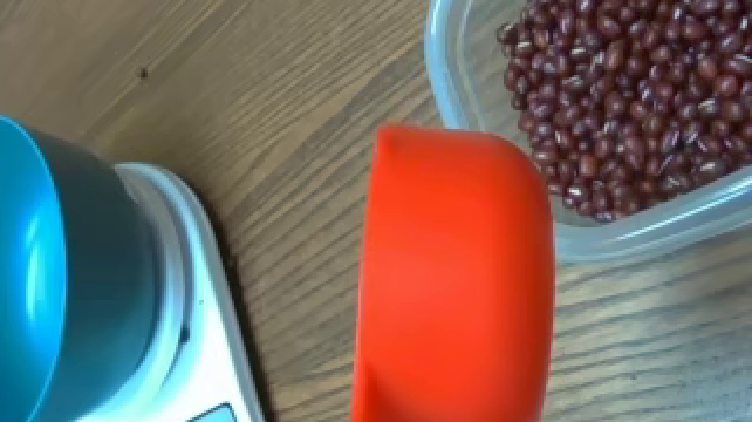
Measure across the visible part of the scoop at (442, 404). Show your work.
True size ~ 2.6 cm
Edge pixels: (354, 397), (539, 413)
Size in the image = sqrt((539 - 354)**2 + (413 - 397)**2) = 186 px
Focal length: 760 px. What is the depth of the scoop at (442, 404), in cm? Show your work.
Distance = focal length * true size / size in the image = 760 * 2.6 / 186 = 10.6 cm
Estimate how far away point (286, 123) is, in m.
0.393
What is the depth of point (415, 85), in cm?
34.3
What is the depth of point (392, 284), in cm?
10.2
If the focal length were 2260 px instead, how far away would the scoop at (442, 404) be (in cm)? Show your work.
Distance = focal length * true size / size in the image = 2260 * 2.6 / 186 = 31.6 cm
